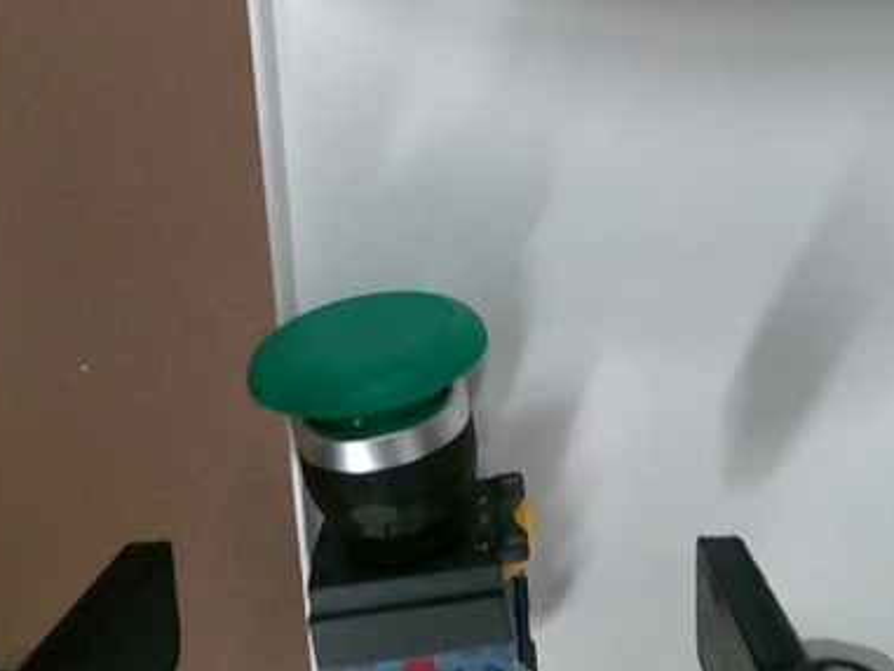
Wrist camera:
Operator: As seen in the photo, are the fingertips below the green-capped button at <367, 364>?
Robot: Yes.
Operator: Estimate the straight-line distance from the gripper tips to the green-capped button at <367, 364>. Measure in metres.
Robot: 0.047 metres.
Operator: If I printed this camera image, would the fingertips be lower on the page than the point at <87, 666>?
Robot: No.
